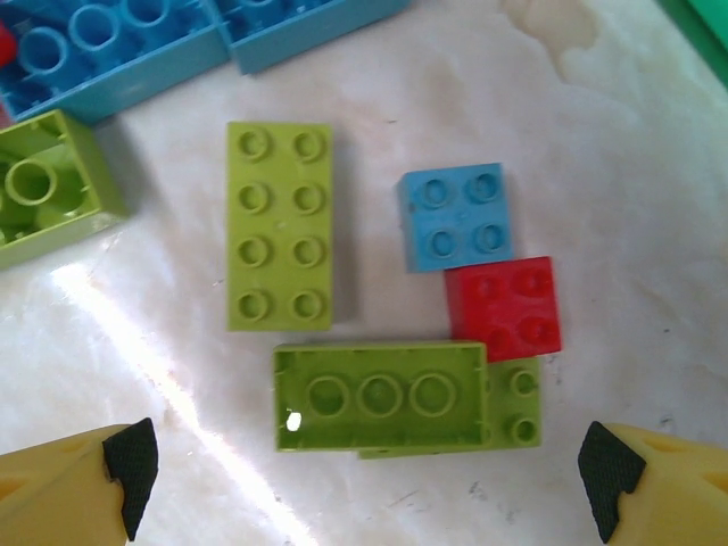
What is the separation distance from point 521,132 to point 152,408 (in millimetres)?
162

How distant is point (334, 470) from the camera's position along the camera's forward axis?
0.156m

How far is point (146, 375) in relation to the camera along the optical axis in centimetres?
15.0

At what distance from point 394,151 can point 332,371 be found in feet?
0.259

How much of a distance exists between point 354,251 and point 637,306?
0.109 meters

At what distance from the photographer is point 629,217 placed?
6.59 inches

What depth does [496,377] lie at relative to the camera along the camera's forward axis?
151mm

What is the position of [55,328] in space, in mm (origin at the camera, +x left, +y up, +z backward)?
(103, -17, -147)

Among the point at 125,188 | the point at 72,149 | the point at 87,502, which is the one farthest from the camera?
the point at 125,188

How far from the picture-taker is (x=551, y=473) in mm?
164

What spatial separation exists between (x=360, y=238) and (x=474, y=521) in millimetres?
111

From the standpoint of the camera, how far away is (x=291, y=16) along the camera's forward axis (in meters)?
0.139

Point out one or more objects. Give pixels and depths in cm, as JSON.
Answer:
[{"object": "red square", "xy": [504, 305], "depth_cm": 14.5}, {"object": "upturned lime brick", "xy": [381, 396], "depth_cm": 13.9}, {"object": "blue square", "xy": [457, 216], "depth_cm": 14.2}, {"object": "long lime brick", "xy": [280, 225], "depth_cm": 13.6}]

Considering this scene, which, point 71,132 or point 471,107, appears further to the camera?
point 471,107

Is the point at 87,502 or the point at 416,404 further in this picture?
the point at 416,404

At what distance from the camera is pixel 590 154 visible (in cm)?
16.6

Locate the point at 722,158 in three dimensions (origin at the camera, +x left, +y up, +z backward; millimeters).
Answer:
(-139, 46, -171)

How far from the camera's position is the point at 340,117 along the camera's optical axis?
157mm
